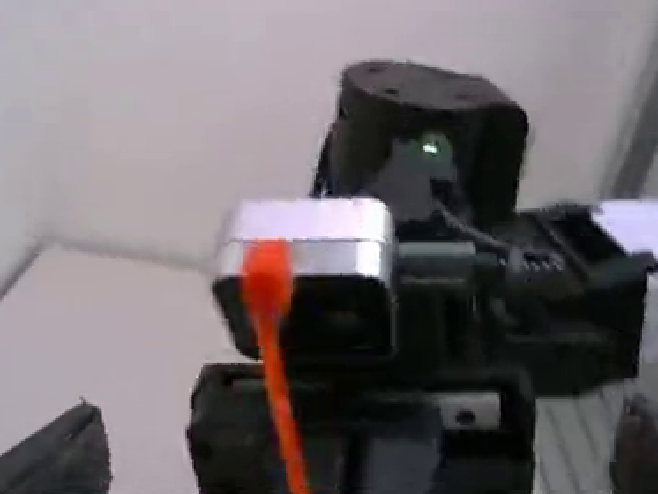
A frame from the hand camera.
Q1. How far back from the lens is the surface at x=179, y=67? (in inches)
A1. Approx. 35.1 inches

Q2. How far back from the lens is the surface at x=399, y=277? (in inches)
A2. Approx. 6.4 inches

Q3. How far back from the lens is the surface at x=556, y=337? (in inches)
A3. Approx. 10.6 inches

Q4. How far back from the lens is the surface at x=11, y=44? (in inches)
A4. Approx. 31.9 inches

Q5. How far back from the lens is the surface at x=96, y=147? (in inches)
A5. Approx. 37.6 inches

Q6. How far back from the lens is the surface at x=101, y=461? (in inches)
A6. Approx. 3.3 inches

